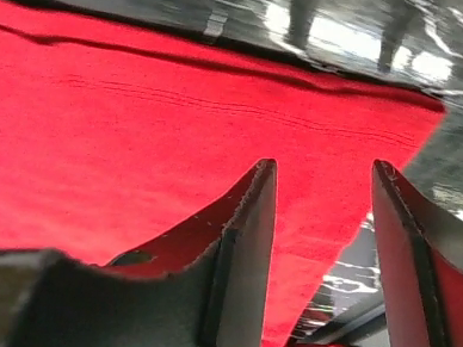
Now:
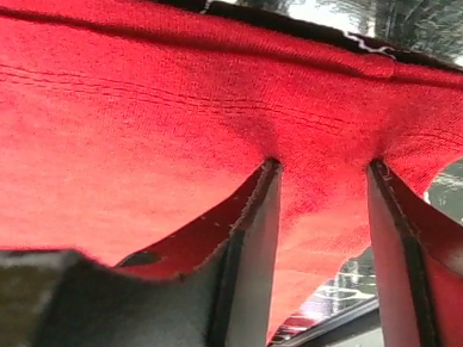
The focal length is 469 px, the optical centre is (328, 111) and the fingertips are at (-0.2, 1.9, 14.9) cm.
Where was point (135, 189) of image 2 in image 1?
[169, 173]
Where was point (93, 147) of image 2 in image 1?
[138, 138]
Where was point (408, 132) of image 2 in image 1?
[363, 133]
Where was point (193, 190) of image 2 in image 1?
[212, 177]
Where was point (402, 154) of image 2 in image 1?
[364, 151]
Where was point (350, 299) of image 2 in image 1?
[356, 293]
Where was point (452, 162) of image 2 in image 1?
[407, 160]
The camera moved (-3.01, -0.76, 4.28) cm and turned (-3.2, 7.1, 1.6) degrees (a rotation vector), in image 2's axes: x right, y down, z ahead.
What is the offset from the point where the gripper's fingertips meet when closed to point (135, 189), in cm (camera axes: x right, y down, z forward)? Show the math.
Same point in image 1: (169, 173)
Lens distortion: small
With the camera's turn undone = (169, 173) rotated by (3.2, -7.1, -1.6) degrees = (104, 154)
Parallax in y = 154 - 189 = -35 px
Pixels from centre = 154 - 111 = 43 px
Depth = (focal length · move down - pixels from centre · move ahead) / parallax = (469 · (-0.76) - 43 · 4.28) / (-35) = (-356.44 - 184.04) / (-35) = -540.48 / (-35) = 15.4 cm
Right of the camera = (x - centre x) · depth / focal length = (135 - 328) · 15.4 / 469 = -6.3 cm
Down from the camera = (y - centre y) · depth / focal length = (189 - 111) · 15.4 / 469 = 2.6 cm
From the fingertips = (right, down, depth) - fingertips = (-6.3, 2.6, 15.4) - (-0.2, 1.9, 14.9) = (-6.1, 0.7, 0.5) cm
Is that point where the fingertips would close? no
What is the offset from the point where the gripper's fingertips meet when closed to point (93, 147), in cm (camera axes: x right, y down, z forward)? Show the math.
Same point in image 1: (138, 138)
Lens distortion: small
With the camera's turn undone = (138, 138) rotated by (3.2, -7.1, -1.6) degrees = (67, 119)
Parallax in y = 119 - 147 = -28 px
Pixels from centre = 119 - 111 = 8 px
Depth = (focal length · move down - pixels from centre · move ahead) / parallax = (469 · (-0.76) - 8 · 4.28) / (-28) = (-356.44 - 34.24) / (-28) = -390.68 / (-28) = 14.0 cm
Right of the camera = (x - centre x) · depth / focal length = (93 - 328) · 14.0 / 469 = -7.0 cm
Down from the camera = (y - centre y) · depth / focal length = (147 - 111) · 14.0 / 469 = 1.1 cm
From the fingertips = (right, down, depth) - fingertips = (-7.0, 1.1, 14.0) - (-0.2, 1.9, 14.9) = (-6.8, -0.8, -0.9) cm
Is that point where the fingertips would close? no
